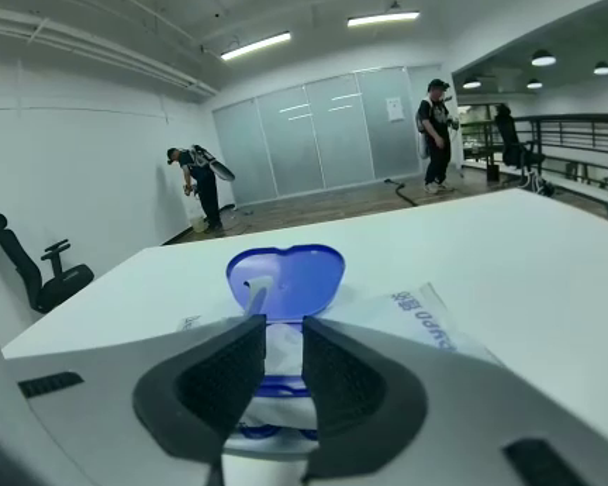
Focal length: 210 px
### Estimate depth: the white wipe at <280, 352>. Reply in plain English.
Its depth is about 0.12 metres.

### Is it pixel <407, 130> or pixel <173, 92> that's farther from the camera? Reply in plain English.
Pixel <407, 130> sits farther back.

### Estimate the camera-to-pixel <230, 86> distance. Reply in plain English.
3.67 metres from the camera.

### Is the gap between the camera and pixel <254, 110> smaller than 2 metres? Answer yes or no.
No

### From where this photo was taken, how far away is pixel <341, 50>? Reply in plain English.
Depth: 3.21 metres.

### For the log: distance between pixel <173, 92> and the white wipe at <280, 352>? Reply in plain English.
My estimate is 4.68 metres.

